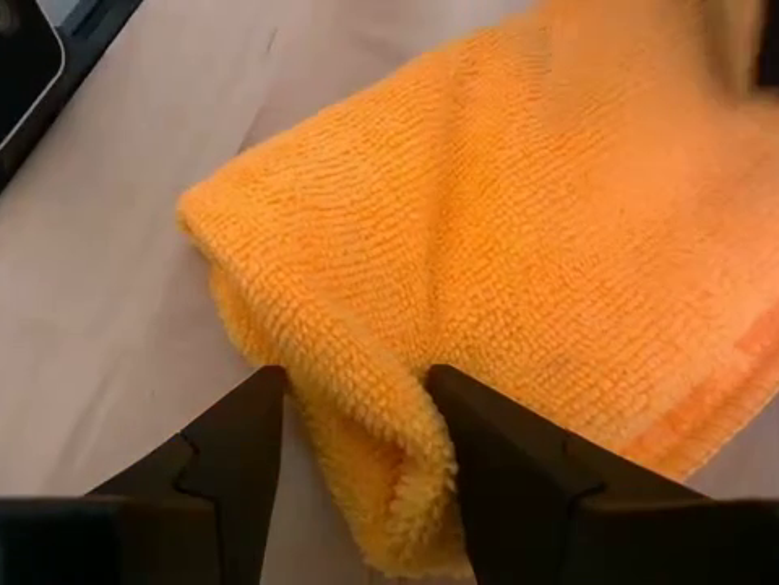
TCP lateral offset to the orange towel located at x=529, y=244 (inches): right by 1.6
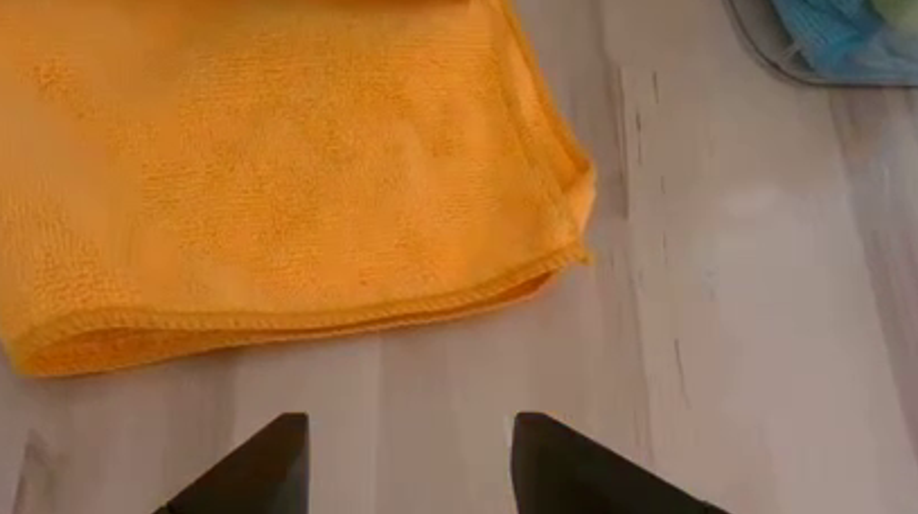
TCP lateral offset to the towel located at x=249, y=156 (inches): left by 1.7
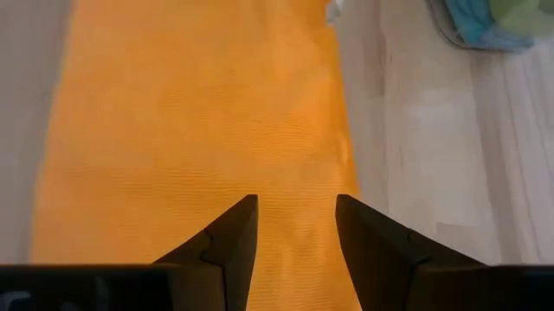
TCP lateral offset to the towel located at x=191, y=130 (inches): left by 2.6
